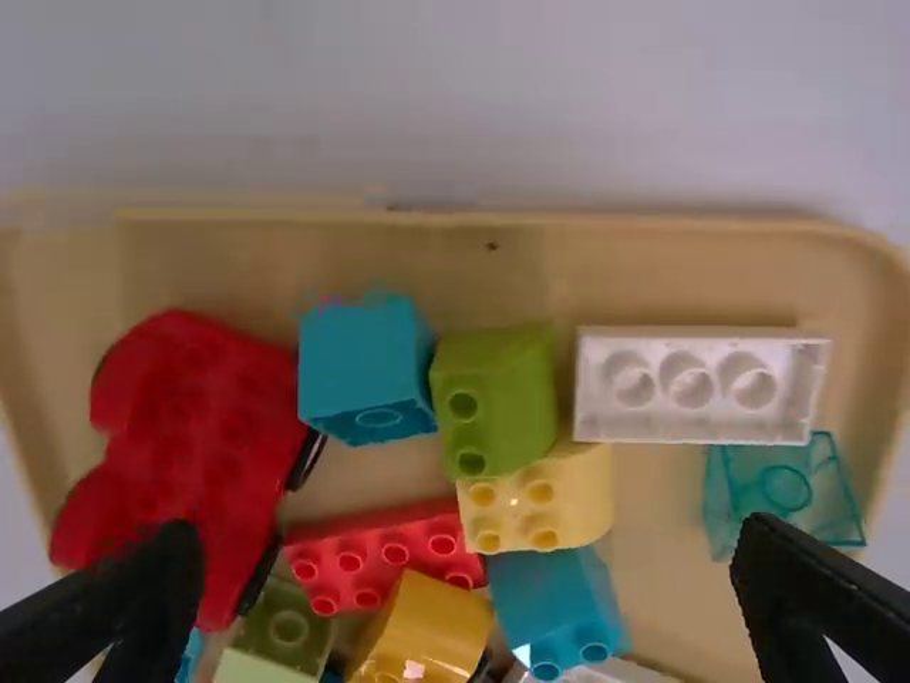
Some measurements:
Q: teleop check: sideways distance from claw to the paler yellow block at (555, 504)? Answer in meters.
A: Right 0.024 meters
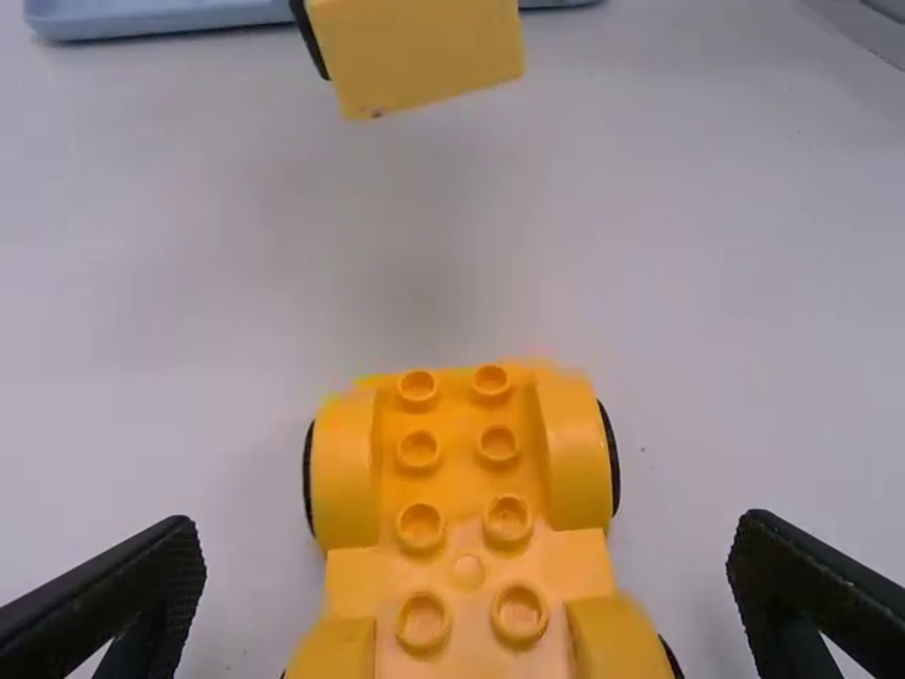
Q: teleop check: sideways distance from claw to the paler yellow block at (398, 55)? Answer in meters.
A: Left 0.013 meters
